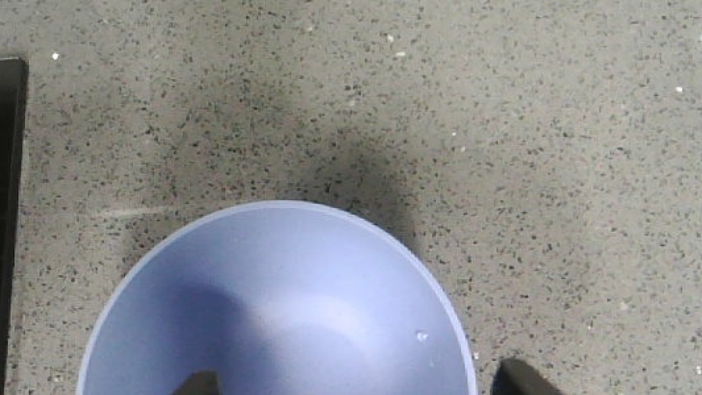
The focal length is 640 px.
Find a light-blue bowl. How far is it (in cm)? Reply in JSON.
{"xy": [332, 339], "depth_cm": 29.6}
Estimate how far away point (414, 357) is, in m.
0.265
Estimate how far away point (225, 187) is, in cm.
33.2
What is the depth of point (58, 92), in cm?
35.6
